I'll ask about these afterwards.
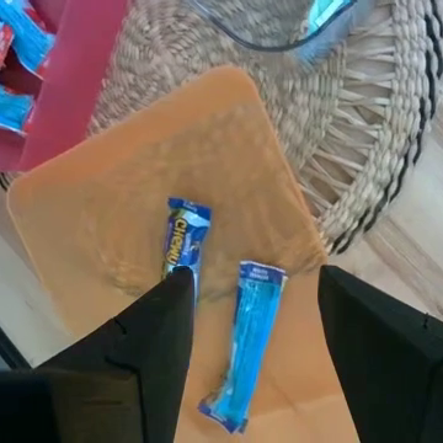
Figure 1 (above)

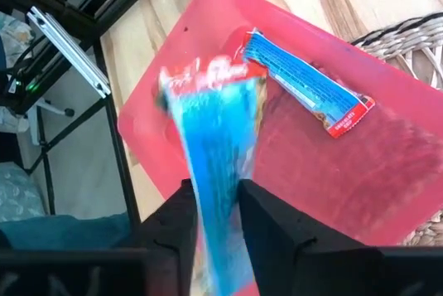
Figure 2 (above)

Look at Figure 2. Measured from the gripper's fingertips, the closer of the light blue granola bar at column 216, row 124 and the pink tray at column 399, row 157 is the light blue granola bar.
